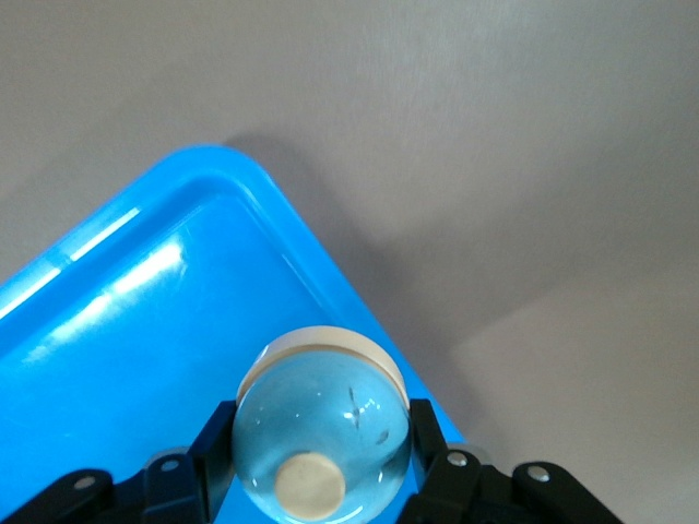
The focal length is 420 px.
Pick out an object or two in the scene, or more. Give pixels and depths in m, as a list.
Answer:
- blue bell (322, 430): 0.120 m

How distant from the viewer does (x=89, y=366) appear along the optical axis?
0.778ft

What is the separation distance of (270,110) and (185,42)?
0.171ft

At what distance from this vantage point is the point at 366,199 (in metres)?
0.224

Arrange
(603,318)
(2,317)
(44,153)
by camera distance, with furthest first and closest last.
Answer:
(603,318) > (44,153) > (2,317)

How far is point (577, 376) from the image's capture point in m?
0.249

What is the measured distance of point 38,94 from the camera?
0.695 ft

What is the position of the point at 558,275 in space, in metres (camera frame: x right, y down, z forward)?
(0.115, 0.007, 0.235)

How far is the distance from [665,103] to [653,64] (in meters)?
0.020

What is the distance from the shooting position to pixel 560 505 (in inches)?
3.62

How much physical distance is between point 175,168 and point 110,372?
5.24 inches

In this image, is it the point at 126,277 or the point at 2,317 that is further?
the point at 126,277

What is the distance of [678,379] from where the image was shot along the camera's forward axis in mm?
250

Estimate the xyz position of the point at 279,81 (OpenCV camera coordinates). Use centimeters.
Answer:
(-3.7, -9.1, 21.1)

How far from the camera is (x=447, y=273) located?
0.233m

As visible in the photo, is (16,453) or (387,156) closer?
(387,156)

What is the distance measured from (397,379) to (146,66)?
0.192 metres

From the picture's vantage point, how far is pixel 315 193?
0.223 meters
